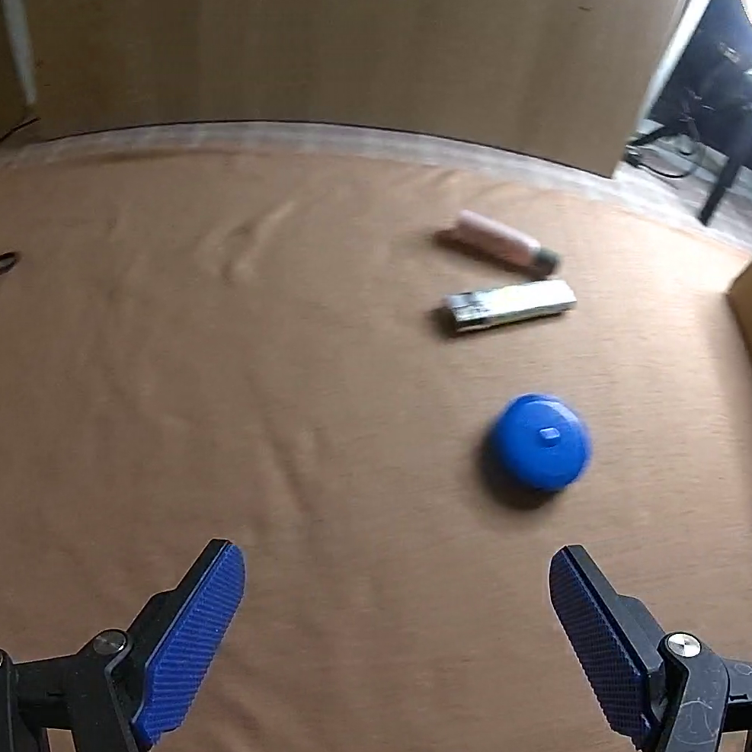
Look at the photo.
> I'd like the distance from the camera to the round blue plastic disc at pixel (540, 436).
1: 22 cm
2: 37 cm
1
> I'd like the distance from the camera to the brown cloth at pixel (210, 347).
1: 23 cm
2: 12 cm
1
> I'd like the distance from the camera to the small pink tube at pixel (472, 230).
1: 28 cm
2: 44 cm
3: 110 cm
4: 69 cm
1
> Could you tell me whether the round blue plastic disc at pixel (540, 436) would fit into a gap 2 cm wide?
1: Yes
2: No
2
